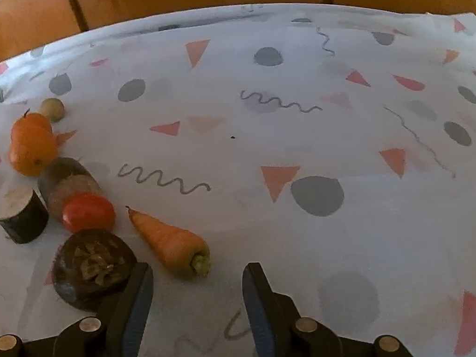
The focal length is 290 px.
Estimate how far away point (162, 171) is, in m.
0.19
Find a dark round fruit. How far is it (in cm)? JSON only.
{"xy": [94, 269], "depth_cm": 12.2}
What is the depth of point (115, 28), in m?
0.37
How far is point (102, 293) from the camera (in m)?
0.12
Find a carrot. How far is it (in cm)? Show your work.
Position in the image: (171, 241)
Opposite edges: (159, 261), (173, 226)
Apparent size = √((173 - 159)² + (261 - 226)²) = 38 px
Actual size ≈ 1.8 cm
Depth = focal length · actual size / apparent size = 290 · 1.8 / 38 = 13.7 cm
